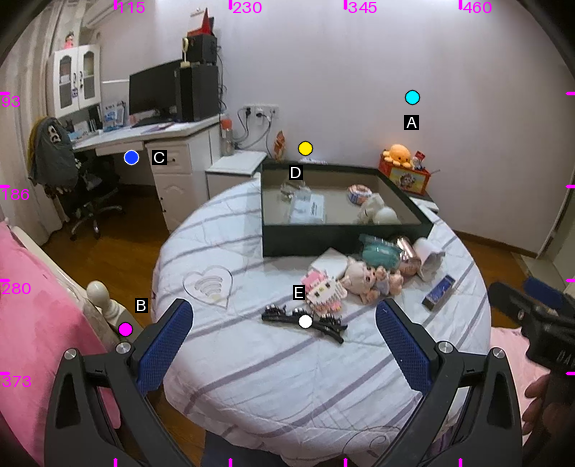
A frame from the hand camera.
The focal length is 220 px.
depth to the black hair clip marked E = 21.8 cm
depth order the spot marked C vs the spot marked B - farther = the spot marked C
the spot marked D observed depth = 141.7 cm
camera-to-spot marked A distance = 103.8 cm
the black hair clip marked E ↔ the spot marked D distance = 138.9 cm
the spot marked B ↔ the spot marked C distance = 184.9 cm
